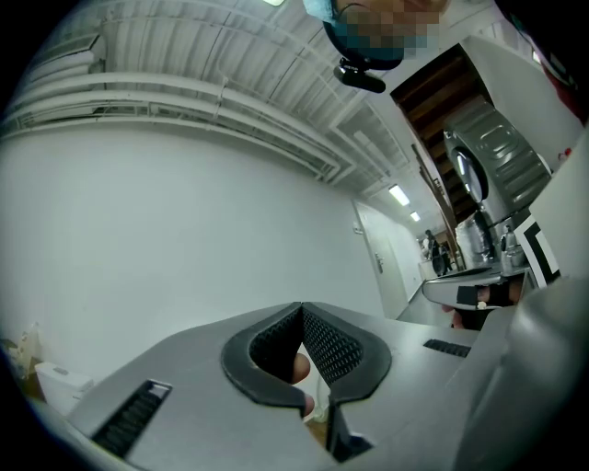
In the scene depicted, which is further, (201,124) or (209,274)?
(201,124)

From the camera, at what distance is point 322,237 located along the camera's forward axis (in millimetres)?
1396

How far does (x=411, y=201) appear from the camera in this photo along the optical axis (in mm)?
3145

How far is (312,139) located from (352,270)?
4.997 feet

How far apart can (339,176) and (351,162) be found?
0.263 metres

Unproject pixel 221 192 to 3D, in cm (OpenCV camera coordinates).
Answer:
(-54.8, -31.8, 95.5)

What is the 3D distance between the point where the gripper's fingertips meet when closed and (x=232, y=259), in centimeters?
82.4

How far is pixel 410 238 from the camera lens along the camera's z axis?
3.934 meters

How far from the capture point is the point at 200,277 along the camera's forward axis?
2.226ft

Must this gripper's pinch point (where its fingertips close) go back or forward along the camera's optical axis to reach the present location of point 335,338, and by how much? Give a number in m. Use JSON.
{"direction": "back", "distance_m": 0.042}

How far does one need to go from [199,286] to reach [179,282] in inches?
4.24

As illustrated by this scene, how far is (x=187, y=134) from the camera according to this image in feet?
3.074

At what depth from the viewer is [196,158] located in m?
0.922

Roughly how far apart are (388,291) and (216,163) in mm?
2698

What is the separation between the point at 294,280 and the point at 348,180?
2.006 meters

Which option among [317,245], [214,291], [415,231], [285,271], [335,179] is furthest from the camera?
[415,231]

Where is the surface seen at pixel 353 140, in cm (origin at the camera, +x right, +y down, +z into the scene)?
(71.9, -114.6, 142.1)

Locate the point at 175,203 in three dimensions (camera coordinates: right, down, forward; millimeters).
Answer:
(-768, -202, 730)

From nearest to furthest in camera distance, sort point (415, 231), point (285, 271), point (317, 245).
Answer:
1. point (285, 271)
2. point (317, 245)
3. point (415, 231)

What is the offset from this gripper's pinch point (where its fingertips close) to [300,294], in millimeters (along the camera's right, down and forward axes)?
(38, 398, 886)

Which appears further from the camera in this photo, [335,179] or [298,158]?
[335,179]

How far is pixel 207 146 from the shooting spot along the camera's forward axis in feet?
3.358

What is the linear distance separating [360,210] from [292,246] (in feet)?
5.444

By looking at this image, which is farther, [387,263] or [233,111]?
[387,263]

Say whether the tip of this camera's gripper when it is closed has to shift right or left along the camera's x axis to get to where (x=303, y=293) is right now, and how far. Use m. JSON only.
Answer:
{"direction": "right", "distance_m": 0.060}

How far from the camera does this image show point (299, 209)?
136.2 cm

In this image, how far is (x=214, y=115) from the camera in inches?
34.78
